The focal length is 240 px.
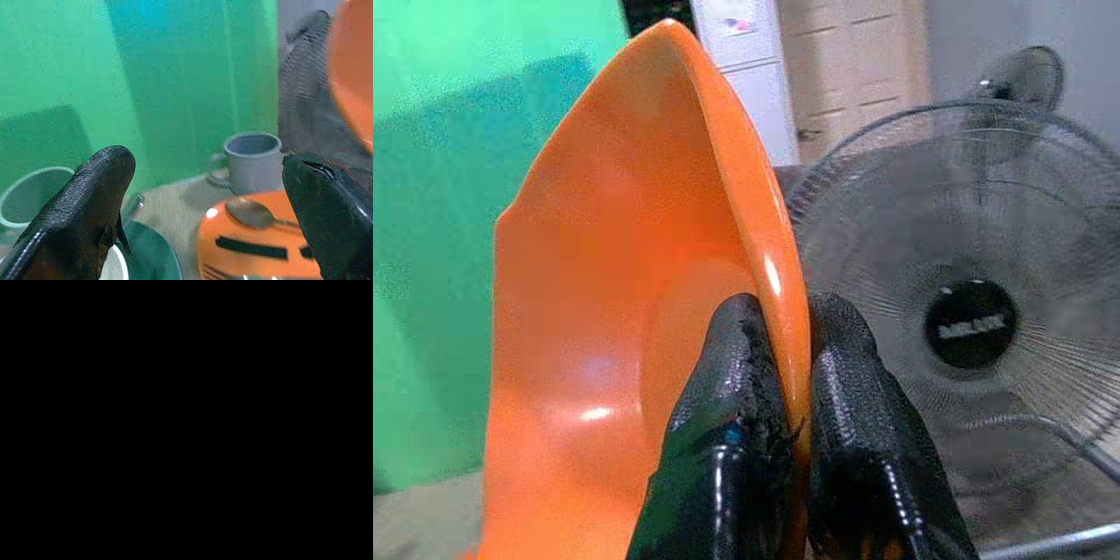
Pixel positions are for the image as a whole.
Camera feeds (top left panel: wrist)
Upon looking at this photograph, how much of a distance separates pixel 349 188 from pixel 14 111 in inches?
16.71

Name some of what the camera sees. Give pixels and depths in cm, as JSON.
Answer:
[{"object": "grey mug", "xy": [251, 160], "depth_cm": 34.9}]

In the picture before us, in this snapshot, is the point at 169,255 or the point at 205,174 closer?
the point at 169,255

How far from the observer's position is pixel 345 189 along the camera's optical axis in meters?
0.066

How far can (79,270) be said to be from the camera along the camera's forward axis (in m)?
0.063

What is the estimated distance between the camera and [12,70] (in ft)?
1.100

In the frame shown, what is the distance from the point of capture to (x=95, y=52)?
0.355m

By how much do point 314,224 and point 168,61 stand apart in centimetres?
35.6

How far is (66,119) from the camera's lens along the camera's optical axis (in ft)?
1.243

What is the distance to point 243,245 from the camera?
282 mm

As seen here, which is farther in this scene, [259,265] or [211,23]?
[211,23]

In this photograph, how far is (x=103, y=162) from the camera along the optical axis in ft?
0.260

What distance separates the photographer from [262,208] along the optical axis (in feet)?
1.053

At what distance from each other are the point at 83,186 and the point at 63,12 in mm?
348

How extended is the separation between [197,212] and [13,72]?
1.108 ft

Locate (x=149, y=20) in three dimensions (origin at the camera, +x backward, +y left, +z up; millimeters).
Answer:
(-356, 58, 181)

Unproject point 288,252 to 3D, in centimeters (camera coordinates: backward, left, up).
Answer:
(-26.4, -11.2, -12.6)

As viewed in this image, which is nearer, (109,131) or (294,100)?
(109,131)
